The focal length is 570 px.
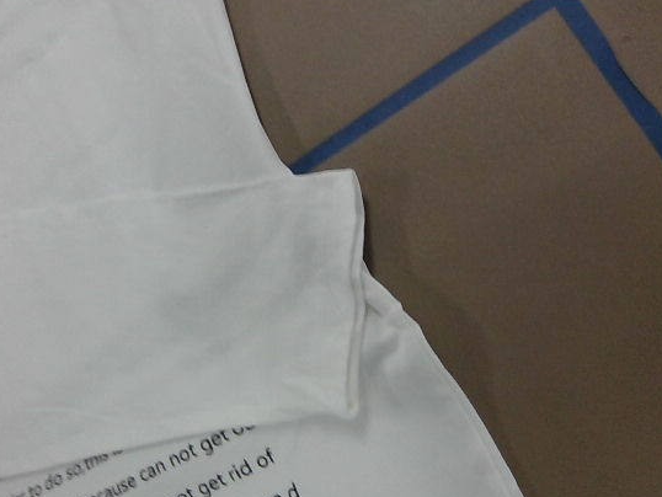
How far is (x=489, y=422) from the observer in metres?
0.271

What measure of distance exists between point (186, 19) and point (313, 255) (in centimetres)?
16.9

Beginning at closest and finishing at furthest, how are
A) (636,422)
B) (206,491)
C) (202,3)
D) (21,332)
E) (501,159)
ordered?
(636,422) → (501,159) → (206,491) → (202,3) → (21,332)

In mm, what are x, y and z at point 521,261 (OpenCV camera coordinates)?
(90, 6, 272)

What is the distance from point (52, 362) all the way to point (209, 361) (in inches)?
4.73

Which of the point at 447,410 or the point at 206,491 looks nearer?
the point at 447,410

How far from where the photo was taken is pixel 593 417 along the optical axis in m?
0.256

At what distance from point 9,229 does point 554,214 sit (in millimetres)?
348

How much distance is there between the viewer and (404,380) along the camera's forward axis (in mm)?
282

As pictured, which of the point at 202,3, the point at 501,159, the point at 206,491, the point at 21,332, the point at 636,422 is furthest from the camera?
the point at 21,332

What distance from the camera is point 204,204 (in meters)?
0.332

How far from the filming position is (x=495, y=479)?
26.5cm

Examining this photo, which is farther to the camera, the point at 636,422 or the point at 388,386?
the point at 388,386

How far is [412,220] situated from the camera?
0.292 metres

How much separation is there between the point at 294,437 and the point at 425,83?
0.198m

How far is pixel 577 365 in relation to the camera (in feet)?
0.852

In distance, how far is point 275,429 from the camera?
306 millimetres

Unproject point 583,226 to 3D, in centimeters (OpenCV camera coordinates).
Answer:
(11.6, -1.0, 26.4)

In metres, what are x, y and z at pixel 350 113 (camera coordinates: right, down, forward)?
(0.010, -0.073, 0.309)

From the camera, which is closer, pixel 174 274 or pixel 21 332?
pixel 174 274

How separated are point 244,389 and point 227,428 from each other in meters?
0.025

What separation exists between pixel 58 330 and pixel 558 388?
0.300 m

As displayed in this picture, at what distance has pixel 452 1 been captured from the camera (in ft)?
0.965
